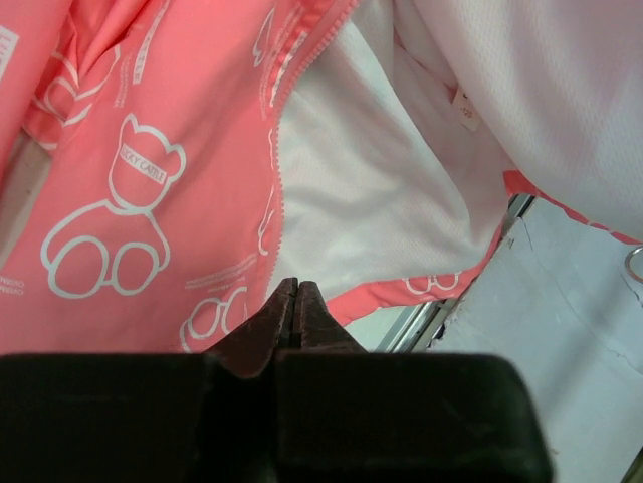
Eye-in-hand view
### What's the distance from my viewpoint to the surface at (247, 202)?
Around 0.189 meters.

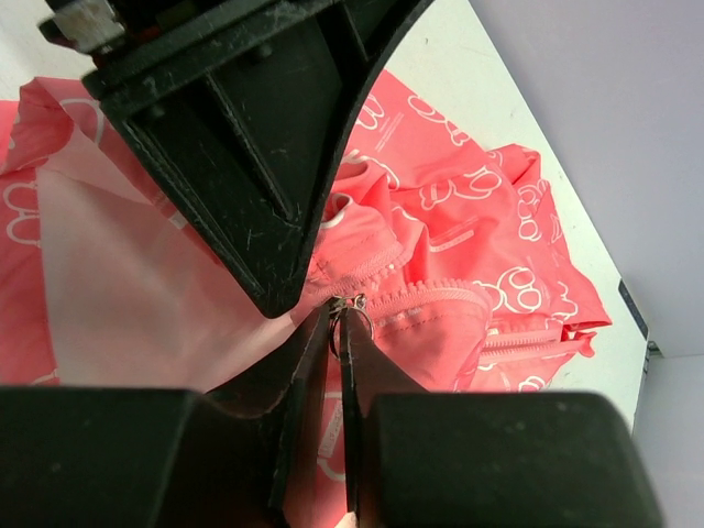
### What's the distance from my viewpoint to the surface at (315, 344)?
Around 0.106 meters.

